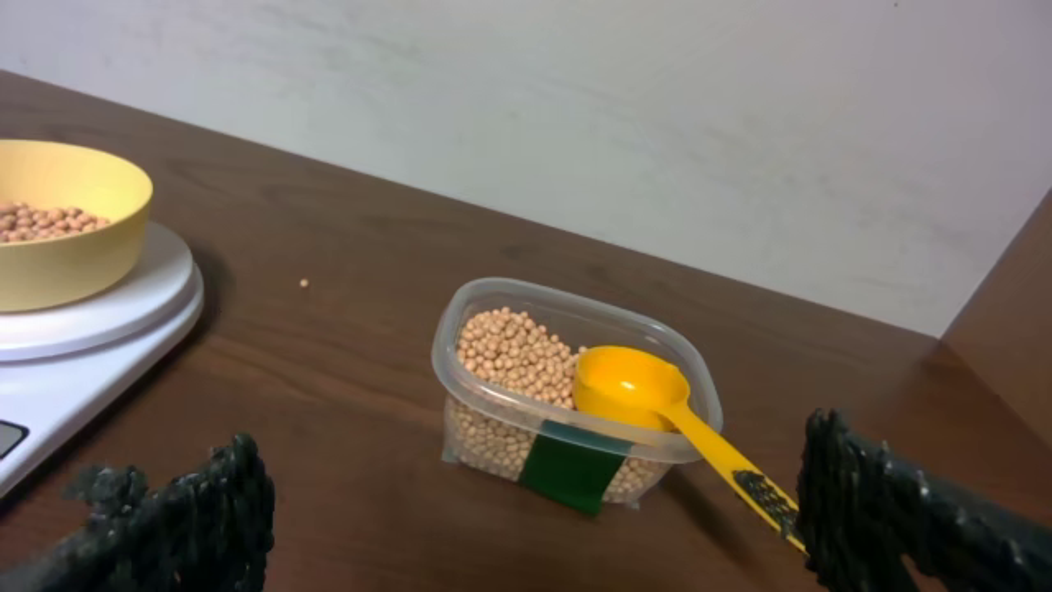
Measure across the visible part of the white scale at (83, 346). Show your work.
True size ≈ 5.4 cm
Edges: (41, 312), (116, 397)
Apparent size = √((116 − 41)² + (397 − 312)²) = 113 px
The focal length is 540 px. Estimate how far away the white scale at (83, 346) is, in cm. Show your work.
Depth = focal length × true size / apparent size = 540 × 5.4 / 113 = 25.8 cm
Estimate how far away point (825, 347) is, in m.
0.550
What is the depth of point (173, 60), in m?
0.555
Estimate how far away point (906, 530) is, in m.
0.070
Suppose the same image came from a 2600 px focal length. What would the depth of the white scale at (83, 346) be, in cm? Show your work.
Depth = focal length × true size / apparent size = 2600 × 5.4 / 113 = 124.2 cm
